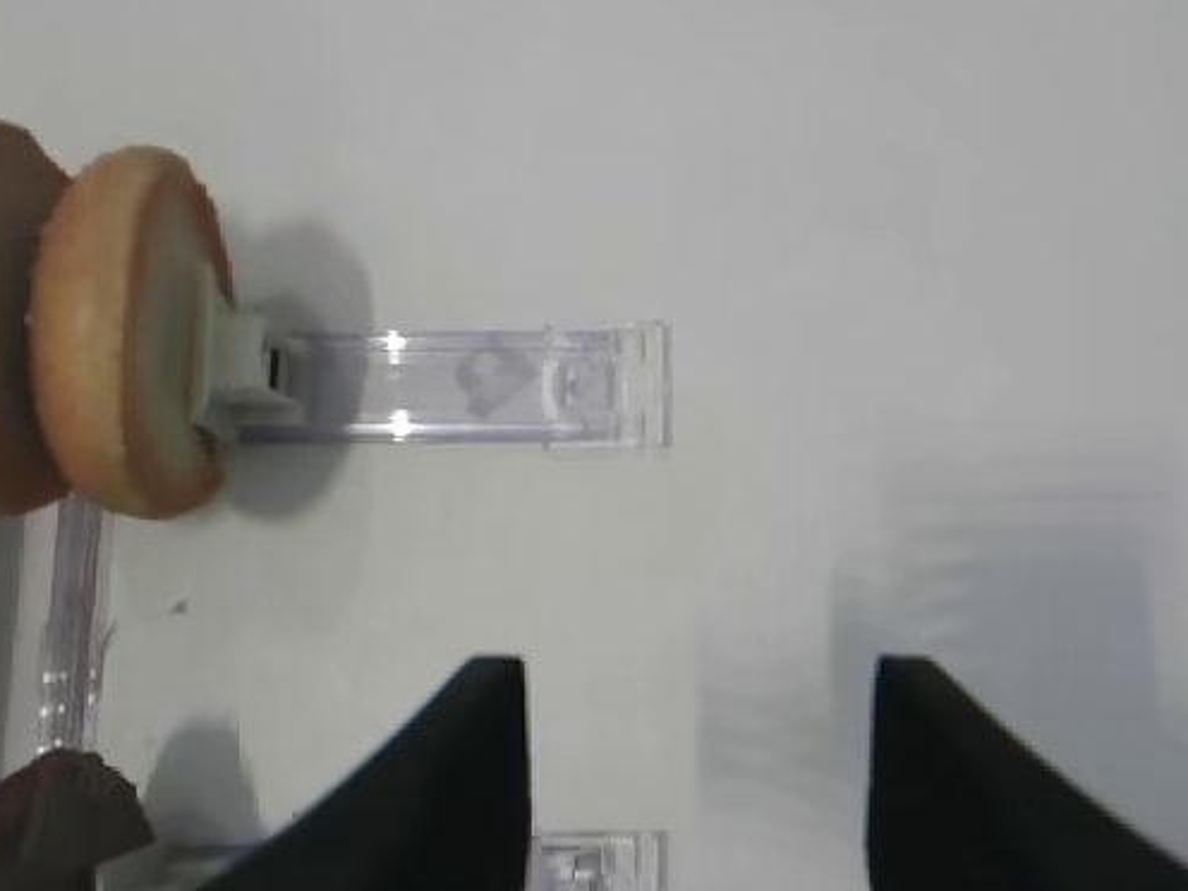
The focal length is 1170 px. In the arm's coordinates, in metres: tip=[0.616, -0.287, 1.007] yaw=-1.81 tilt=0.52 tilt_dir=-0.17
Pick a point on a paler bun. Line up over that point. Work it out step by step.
Paler bun: pixel (135, 324)
Where the gripper would land: (723, 686)
Error right in the picture ≈ -0.130 m
Error up in the picture ≈ 0.082 m
Picture right, in the arm's axes = (cos(yaw), sin(yaw)) = (cos(-1.81), sin(-1.81)) = (-0.237, -0.972)
Picture up, in the arm's axes = (-sin(yaw), cos(yaw)) = (0.972, -0.237)
Move = error right × picture right + error up × picture up = -0.130 × (-0.237, -0.972) + 0.082 × (0.972, -0.237) = (0.111, 0.107) m
Goal = tip + move = (0.616, -0.287) + (0.111, 0.107) = (0.727, -0.180) m
Distance to move = √(0.111² + 0.107²) = 0.154 m
Lined up to begin with (within 0.02 m)? 0.154 ≥ 0.02, so no
